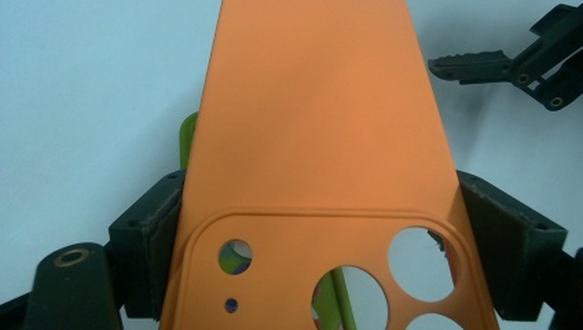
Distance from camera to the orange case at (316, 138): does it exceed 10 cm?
no
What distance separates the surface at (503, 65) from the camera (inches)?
Roughly 6.4 in from the viewpoint.
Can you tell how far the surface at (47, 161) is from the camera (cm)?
The camera is 17.0 cm from the surface at (47, 161).
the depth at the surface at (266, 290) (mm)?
It's about 64 mm away.
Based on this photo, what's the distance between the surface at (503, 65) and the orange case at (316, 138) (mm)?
147 mm or so.
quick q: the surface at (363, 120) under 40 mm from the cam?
no
